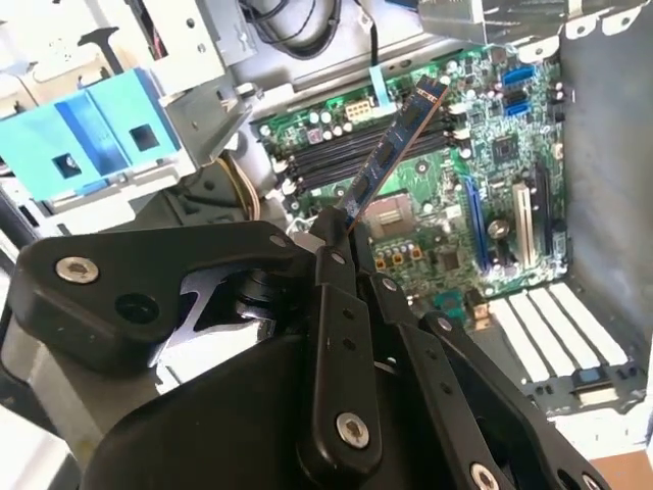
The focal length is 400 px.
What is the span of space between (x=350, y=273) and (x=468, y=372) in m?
0.040

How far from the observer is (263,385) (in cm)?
7.1

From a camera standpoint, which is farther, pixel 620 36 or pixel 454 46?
pixel 454 46

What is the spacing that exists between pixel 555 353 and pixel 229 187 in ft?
1.075

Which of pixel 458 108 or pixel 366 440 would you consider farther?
pixel 458 108

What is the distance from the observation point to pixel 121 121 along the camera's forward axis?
18.4 centimetres

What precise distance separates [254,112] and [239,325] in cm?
26.9

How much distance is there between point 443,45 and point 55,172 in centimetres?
28.3

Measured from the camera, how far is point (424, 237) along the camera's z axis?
393mm

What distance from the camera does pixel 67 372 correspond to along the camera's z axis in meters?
0.063

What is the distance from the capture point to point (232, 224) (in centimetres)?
10.6

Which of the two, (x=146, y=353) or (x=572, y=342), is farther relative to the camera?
(x=572, y=342)

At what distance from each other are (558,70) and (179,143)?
11.65 inches

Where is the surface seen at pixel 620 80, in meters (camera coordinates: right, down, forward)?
(0.189, -0.105, 0.255)

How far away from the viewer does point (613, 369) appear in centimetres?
32.2

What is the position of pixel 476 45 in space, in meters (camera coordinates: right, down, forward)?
(0.117, -0.154, 0.309)

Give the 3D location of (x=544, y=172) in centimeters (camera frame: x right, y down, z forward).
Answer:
(19.0, -6.3, 34.9)

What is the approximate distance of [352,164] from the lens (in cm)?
34.8

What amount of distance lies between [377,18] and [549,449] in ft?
1.036

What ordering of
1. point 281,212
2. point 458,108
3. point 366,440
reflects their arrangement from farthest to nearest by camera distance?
point 281,212 > point 458,108 > point 366,440

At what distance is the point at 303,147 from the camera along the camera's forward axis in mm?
346

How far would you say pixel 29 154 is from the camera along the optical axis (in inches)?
7.56

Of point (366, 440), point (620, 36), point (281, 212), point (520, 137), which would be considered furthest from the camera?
point (281, 212)
